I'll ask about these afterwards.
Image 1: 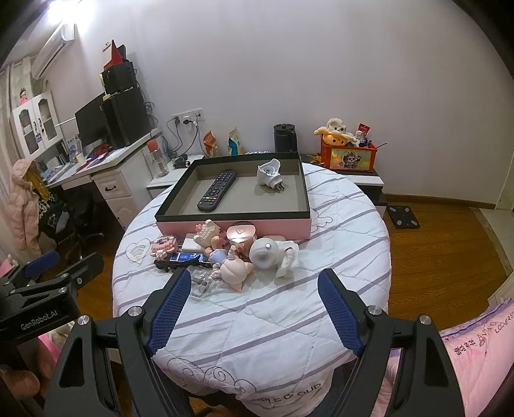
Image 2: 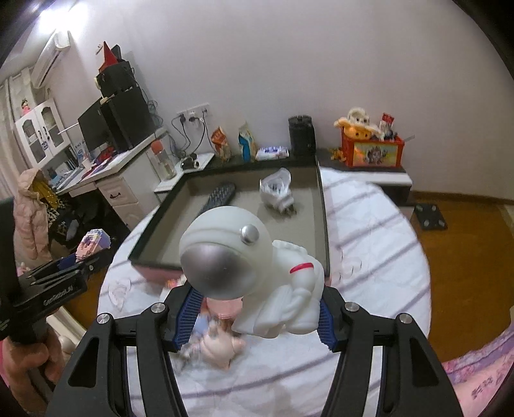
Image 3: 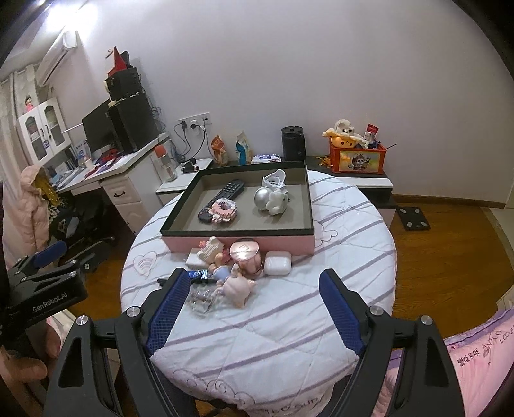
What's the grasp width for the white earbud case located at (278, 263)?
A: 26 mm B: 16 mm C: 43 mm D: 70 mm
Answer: C: 43 mm
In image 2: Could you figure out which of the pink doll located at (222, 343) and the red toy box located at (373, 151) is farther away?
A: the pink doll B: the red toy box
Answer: B: the red toy box
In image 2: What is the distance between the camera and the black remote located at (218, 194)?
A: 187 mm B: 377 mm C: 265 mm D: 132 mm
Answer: B: 377 mm
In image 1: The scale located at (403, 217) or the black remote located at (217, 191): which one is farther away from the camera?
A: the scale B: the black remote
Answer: A: the scale
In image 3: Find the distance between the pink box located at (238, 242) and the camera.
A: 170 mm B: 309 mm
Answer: B: 309 mm
